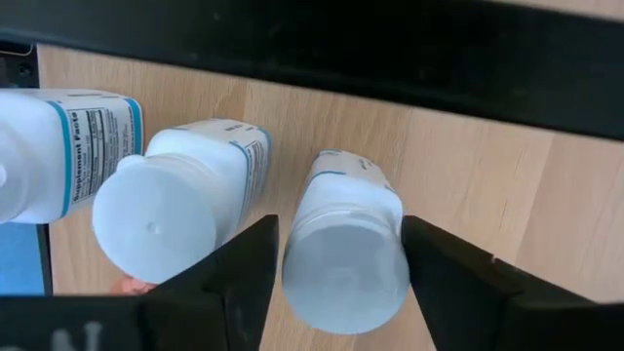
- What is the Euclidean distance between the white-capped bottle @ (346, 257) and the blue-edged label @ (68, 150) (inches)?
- Roughly 4.5 inches in a straight line.
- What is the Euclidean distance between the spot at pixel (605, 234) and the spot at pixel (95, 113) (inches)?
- Roughly 12.7 inches in a straight line.
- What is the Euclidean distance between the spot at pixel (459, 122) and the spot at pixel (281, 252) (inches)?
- Roughly 5.6 inches in a straight line.
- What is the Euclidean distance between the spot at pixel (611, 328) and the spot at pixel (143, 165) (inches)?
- Roughly 4.1 inches in a straight line.
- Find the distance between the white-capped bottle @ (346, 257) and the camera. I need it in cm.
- Looks like 9.0 centimeters.
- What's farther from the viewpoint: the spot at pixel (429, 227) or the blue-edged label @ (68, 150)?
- I'd go with the blue-edged label @ (68, 150).
